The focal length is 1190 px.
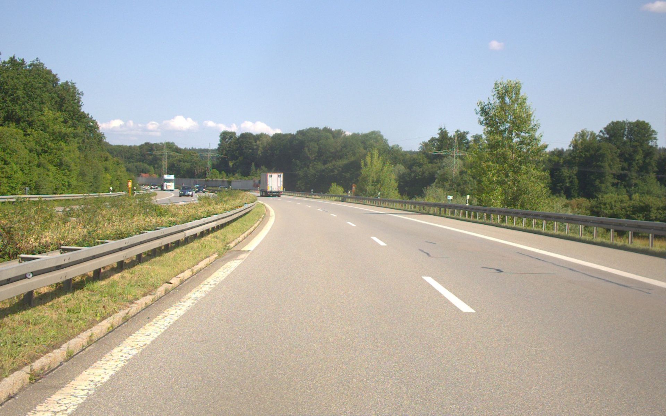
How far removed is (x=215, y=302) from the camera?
51.1 feet

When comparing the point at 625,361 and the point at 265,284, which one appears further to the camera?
the point at 265,284

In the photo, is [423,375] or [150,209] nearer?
[423,375]

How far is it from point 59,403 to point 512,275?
13500 millimetres

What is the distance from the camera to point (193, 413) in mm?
7976

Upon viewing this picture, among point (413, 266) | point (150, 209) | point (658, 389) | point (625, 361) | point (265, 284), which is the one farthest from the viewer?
point (150, 209)

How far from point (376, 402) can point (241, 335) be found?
3.91m

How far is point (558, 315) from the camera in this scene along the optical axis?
14164 millimetres

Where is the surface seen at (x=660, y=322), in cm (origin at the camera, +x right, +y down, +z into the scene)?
(376, 134, 1354)

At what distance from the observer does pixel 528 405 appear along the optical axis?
8290 mm

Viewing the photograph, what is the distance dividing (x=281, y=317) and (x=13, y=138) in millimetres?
63939

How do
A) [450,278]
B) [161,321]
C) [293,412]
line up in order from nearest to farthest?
[293,412] → [161,321] → [450,278]

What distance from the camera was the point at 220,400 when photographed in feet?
27.9

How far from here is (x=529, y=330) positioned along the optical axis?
41.8 feet

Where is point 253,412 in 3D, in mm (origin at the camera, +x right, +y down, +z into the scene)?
(-519, 1396, 7987)

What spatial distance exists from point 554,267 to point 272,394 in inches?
579

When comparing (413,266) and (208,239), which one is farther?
(208,239)

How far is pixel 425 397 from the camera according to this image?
862 cm

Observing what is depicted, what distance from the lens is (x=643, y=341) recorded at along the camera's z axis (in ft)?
38.8

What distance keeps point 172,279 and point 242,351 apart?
6854mm

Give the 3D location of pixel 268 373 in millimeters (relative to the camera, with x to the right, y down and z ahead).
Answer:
(-507, 1372, 9669)

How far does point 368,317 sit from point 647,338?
3.29 metres

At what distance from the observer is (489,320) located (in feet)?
44.9
